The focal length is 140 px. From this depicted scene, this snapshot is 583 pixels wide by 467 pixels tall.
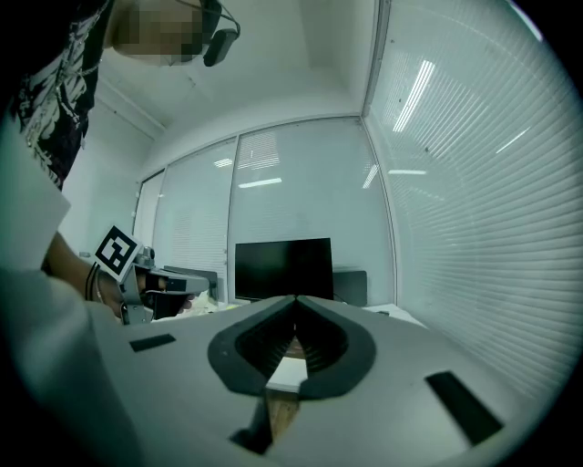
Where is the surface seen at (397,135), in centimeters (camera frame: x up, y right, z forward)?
(56.8, 62.7, 61.3)

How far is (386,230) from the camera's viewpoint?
0.865 metres

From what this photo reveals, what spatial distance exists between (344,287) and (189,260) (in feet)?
4.595

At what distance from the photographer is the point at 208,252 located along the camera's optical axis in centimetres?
112.0

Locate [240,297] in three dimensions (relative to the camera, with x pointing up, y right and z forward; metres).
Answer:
(-0.446, -0.350, 0.816)

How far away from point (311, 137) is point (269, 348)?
4.597 feet

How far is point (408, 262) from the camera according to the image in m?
0.674

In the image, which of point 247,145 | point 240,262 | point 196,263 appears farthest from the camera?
point 247,145

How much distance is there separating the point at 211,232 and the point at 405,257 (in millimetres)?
1514

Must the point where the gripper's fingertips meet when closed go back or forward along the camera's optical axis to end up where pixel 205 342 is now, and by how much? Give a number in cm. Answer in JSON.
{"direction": "back", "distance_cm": 6.7}

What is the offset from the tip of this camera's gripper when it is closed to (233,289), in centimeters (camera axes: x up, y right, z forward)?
(-42.7, -47.3, 89.7)

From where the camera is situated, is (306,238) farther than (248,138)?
No

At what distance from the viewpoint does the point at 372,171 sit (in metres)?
0.952

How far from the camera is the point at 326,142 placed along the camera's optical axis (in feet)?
3.520

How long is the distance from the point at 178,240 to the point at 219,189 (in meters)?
0.739

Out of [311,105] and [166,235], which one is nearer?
[311,105]

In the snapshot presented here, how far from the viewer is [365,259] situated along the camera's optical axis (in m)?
0.867

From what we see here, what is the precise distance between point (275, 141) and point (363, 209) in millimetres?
1002

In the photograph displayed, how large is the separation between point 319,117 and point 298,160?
0.551 metres

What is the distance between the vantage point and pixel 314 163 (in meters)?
1.059

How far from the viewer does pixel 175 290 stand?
17.1 cm

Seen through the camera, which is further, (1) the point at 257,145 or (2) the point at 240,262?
(1) the point at 257,145

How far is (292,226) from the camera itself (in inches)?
39.68

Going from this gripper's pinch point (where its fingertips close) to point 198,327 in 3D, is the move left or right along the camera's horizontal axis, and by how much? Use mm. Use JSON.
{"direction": "left", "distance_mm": 37}

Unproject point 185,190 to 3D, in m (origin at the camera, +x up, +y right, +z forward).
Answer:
(0.466, -1.271, 1.342)

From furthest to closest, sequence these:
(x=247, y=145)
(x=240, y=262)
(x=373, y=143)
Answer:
(x=247, y=145)
(x=373, y=143)
(x=240, y=262)

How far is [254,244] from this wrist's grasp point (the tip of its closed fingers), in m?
0.797
